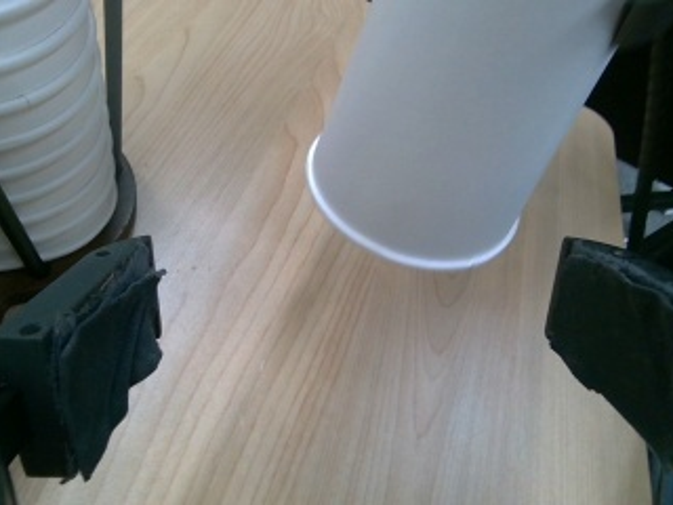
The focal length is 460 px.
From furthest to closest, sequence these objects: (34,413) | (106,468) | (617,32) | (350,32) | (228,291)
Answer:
(350,32)
(228,291)
(106,468)
(617,32)
(34,413)

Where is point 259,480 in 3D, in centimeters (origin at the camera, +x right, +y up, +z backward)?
(-3.1, -9.2, -18.2)

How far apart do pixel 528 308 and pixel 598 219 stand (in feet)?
0.387

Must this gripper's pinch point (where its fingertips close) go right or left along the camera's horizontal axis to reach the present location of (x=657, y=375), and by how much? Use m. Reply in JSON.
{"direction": "right", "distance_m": 0.046}

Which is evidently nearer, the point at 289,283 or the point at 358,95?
the point at 358,95

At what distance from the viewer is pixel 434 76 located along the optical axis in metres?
0.120

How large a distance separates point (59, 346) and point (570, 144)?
0.419 metres

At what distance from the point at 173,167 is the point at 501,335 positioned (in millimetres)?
207

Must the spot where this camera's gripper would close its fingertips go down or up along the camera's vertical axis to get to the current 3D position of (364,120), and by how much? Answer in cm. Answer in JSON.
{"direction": "up", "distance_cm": 4.7}

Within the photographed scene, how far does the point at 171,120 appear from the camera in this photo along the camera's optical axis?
0.269 metres

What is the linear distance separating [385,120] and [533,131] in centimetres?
4.0

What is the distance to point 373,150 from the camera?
14.0 centimetres

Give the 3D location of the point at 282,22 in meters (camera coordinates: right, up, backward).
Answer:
(-0.043, 0.183, -0.360)

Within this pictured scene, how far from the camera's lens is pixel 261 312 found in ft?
0.728

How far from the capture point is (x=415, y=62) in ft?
0.395

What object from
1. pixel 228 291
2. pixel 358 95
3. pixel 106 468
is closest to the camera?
pixel 358 95

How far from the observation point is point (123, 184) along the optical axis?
222 millimetres

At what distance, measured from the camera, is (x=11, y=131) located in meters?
0.131

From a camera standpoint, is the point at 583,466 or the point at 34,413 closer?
the point at 34,413

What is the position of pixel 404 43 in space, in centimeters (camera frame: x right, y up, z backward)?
(1.8, 5.5, -12.0)

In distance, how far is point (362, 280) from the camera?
25.1 cm

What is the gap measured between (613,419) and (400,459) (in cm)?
13.0

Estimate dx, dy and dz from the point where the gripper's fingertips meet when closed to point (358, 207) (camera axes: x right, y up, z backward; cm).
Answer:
(0.5, 2.2, -3.8)

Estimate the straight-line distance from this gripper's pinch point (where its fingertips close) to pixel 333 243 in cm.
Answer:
14.6

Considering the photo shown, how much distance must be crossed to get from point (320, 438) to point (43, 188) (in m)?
0.150

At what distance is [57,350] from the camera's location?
0.202 feet
